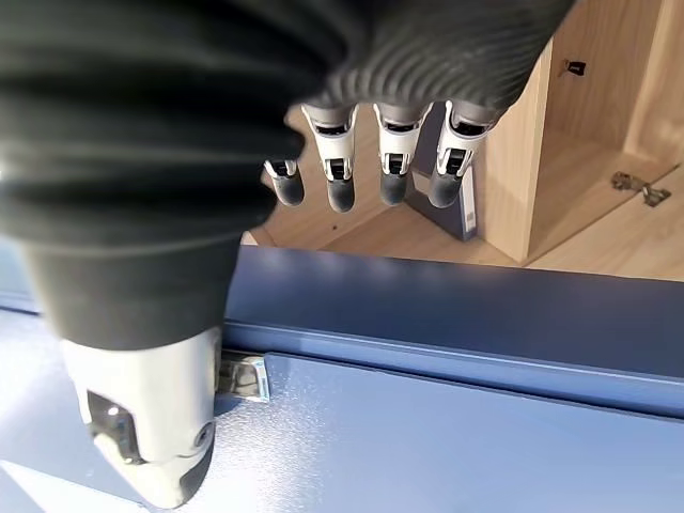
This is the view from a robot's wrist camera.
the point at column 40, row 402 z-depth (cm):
14.1
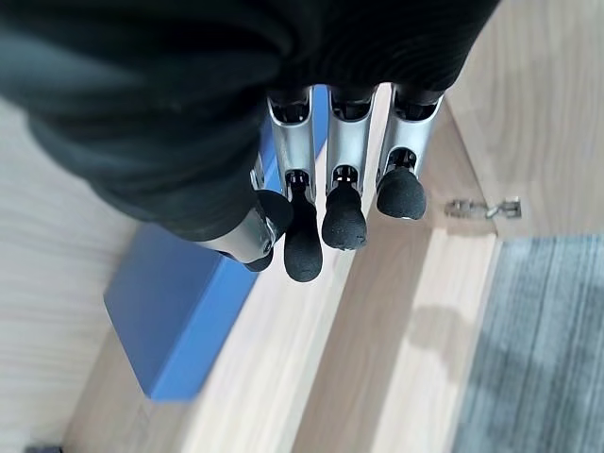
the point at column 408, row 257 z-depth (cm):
58.6
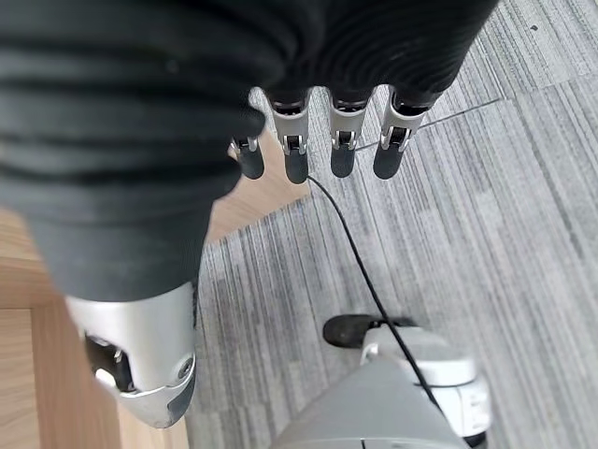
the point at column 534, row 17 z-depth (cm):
60.6
